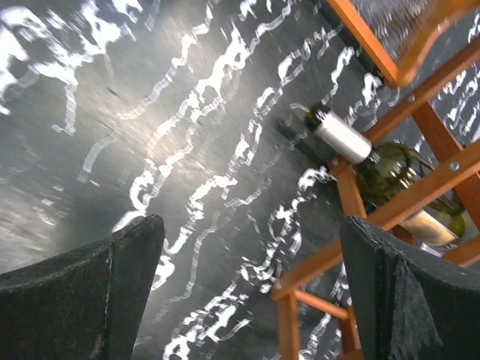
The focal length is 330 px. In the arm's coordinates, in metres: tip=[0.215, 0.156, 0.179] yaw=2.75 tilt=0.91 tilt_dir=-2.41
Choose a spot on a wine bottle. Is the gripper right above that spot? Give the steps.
Wine bottle: pixel (389, 166)
Spot straight below the gripper: (168, 190)
Error right in the picture ≈ 0.203 m
Error up in the picture ≈ 0.019 m
Picture right, in the arm's axes = (cos(yaw), sin(yaw)) = (cos(2.75), sin(2.75)) = (-0.924, 0.382)
Picture up, in the arm's axes = (-sin(yaw), cos(yaw)) = (-0.382, -0.924)
Move = error right * picture right + error up * picture up = 0.203 * (-0.924, 0.382) + 0.019 * (-0.382, -0.924) = (-0.195, 0.060) m
New position = tip + move = (0.215, 0.156) + (-0.195, 0.060) = (0.020, 0.216) m
Length of the move = sqrt((-0.195)^2 + 0.060^2) = 0.204 m
Lined up (within 0.02 m)? 0.204 >= 0.02, so no
